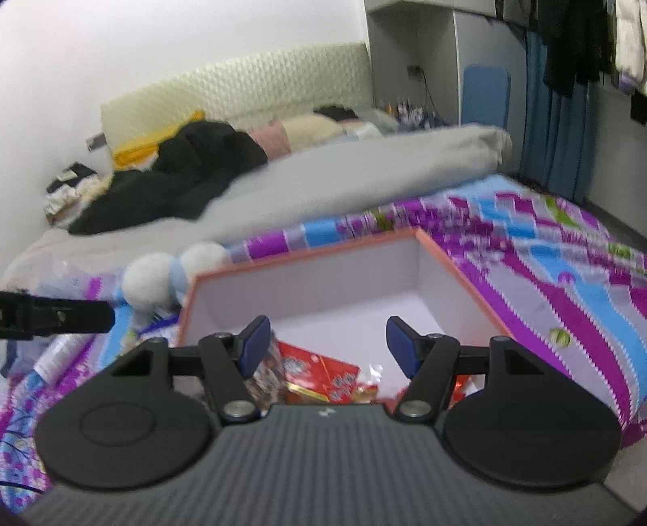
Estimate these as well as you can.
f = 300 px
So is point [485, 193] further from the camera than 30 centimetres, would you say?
Yes

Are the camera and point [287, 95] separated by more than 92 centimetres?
Yes

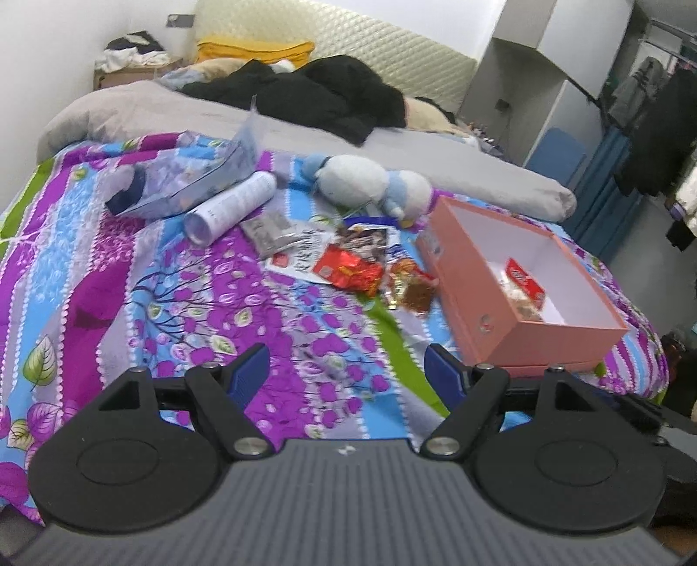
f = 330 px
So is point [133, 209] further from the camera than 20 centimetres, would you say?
Yes

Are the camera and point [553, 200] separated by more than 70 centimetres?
Yes

